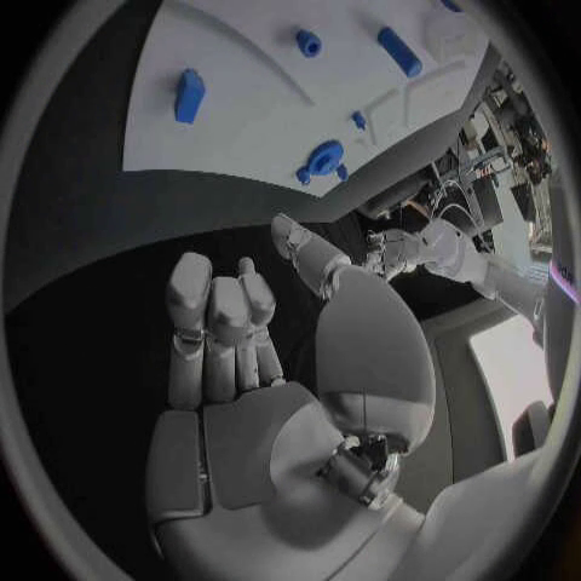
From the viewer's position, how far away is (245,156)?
6.32 inches

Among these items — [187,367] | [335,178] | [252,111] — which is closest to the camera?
[187,367]

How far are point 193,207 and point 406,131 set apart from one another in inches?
15.41

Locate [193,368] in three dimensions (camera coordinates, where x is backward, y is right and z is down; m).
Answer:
(-0.070, -0.046, 0.031)

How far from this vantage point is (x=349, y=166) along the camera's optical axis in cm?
28.7

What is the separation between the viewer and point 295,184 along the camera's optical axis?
0.896 feet

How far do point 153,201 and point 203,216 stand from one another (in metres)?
0.094

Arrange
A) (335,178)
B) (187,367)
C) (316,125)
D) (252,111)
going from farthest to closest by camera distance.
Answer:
1. (335,178)
2. (316,125)
3. (252,111)
4. (187,367)

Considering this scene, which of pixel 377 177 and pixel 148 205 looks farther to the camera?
pixel 377 177

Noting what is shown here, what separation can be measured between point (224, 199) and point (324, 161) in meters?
0.156

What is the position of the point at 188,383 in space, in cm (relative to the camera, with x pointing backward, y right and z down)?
(-6.7, -4.9, 3.7)

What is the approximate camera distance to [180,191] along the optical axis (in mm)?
159

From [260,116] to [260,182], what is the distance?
0.112m

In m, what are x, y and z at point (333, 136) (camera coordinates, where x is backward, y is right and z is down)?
(-0.184, 0.065, -0.171)

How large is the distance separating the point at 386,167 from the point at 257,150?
42.3cm

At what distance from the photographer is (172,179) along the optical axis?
136 millimetres

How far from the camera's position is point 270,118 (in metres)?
0.125

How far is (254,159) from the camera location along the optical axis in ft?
0.563

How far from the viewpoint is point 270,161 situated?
7.41 inches

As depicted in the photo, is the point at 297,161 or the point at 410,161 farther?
the point at 410,161

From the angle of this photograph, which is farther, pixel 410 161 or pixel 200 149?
pixel 410 161

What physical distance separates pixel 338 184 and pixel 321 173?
175 millimetres

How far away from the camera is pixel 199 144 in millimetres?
114
